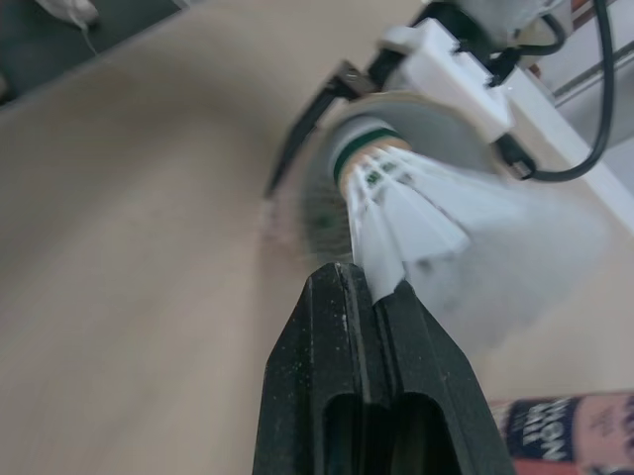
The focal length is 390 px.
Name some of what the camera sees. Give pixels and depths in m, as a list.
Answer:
- green-banded cork [369,146]: 0.127 m

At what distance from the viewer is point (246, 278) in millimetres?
223

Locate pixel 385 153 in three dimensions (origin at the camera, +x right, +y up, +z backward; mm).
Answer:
(20, 26, -118)

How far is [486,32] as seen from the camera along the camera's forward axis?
18.4cm

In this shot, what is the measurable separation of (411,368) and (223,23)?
0.979 ft

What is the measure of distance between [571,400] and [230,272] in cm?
20.0

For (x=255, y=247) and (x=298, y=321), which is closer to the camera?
(x=298, y=321)

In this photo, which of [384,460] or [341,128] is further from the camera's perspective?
[341,128]

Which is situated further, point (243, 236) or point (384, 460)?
point (243, 236)

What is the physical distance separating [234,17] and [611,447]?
13.79 inches

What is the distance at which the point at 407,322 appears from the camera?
66 millimetres

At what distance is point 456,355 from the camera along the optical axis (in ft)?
0.208

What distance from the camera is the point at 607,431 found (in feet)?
0.606

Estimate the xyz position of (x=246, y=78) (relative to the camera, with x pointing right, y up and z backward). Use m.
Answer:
(-0.051, 0.113, -0.276)

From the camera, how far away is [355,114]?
14.5 centimetres

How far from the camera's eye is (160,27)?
0.253m

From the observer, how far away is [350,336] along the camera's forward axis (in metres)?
0.064
